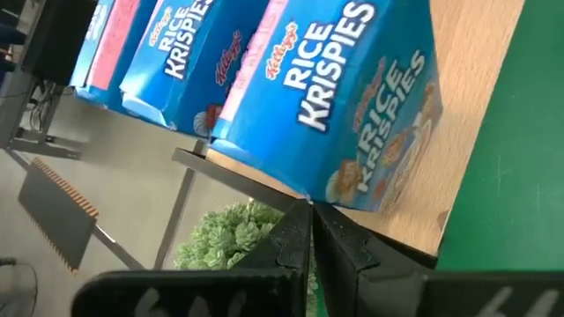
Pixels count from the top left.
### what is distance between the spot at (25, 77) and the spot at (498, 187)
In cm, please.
283.7 cm.

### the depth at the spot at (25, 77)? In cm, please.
206.5 cm.

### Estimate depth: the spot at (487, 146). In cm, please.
27.6 cm.

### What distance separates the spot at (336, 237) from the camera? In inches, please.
2.9 in.

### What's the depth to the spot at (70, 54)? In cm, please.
185.9 cm.

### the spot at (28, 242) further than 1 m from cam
Yes.

